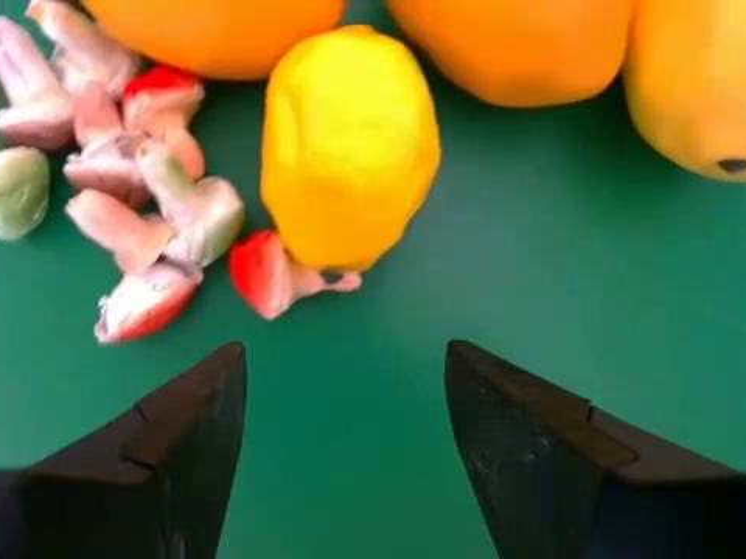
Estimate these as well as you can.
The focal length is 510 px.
**Question:** On which side should I place a label so it stays clear of the fruit at (530, 53), left or right?
**Answer:** Left

**Question:** If the gripper moves left in the camera's view, relative to the fruit at (530, 53) is it heading away from it or toward it?
**Answer:** Away from it

